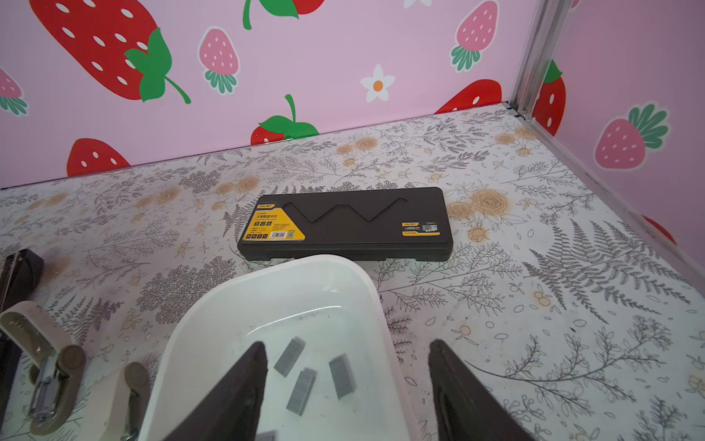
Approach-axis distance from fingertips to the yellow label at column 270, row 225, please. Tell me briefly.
Still 20.8 cm.
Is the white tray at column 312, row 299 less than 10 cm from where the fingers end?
no
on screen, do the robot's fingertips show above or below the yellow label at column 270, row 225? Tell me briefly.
The robot's fingertips appear below the yellow label at column 270, row 225 in the shot.
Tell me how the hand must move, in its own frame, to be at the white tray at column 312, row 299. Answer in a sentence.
Move 3.3 cm to the left, 8.9 cm down and 11.8 cm forward.
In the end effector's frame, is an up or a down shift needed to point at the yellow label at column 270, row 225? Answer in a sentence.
It's down.
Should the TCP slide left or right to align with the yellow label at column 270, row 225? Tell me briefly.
Hmm, left.
